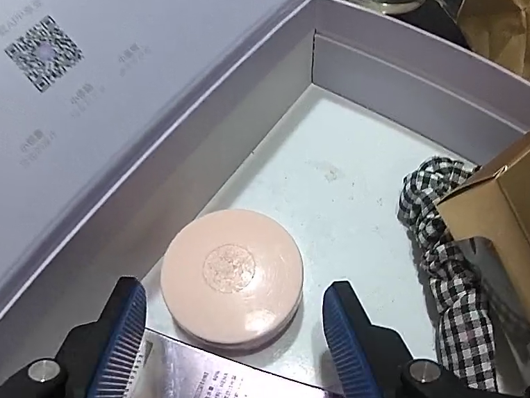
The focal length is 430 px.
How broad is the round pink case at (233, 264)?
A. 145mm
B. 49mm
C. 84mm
B
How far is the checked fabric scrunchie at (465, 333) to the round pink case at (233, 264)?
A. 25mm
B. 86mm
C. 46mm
B
